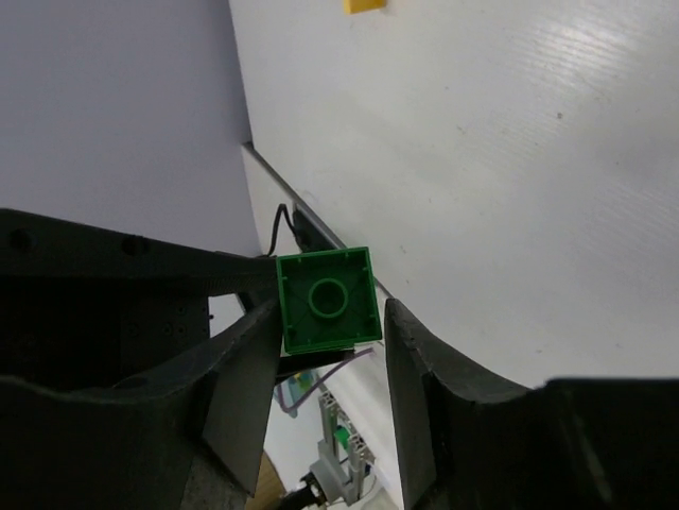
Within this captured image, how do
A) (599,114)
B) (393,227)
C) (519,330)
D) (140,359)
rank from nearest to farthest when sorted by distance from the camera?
(140,359) < (599,114) < (519,330) < (393,227)

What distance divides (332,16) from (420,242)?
218mm

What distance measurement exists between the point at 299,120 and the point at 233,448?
47.9 centimetres

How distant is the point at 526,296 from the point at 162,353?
0.809ft

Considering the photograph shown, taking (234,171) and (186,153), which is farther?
(234,171)

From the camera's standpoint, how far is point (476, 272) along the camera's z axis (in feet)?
1.120

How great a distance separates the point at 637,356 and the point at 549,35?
189mm

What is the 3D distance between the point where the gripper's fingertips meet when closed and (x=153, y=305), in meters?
0.076

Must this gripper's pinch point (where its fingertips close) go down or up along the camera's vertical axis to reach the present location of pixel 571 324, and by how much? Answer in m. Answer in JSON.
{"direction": "down", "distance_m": 0.030}

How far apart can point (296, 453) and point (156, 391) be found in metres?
1.664

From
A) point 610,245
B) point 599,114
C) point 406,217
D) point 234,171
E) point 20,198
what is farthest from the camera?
point 234,171

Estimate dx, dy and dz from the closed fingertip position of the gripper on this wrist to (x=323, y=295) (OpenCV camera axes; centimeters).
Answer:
(-0.3, -0.3, -0.3)

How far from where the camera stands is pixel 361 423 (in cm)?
87.1

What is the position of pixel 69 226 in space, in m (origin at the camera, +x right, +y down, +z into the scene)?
(-0.092, -0.009, 0.137)

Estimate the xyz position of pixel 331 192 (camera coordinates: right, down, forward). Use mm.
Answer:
(-20, -75, 521)

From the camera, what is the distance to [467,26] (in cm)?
25.1

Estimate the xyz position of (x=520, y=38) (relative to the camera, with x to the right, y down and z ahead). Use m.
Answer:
(0.095, -0.117, 0.225)

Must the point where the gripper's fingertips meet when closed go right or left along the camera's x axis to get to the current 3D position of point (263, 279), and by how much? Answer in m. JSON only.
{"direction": "left", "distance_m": 0.028}

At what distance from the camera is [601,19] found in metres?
0.189

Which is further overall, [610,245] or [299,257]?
[610,245]

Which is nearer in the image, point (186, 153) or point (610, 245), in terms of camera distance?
point (610, 245)

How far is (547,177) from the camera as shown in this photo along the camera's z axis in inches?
9.74

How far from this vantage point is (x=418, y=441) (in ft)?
0.210

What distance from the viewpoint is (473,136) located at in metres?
0.285

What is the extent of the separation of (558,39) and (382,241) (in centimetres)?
27.9

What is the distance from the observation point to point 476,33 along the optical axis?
247 mm

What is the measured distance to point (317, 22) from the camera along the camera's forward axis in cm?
39.1
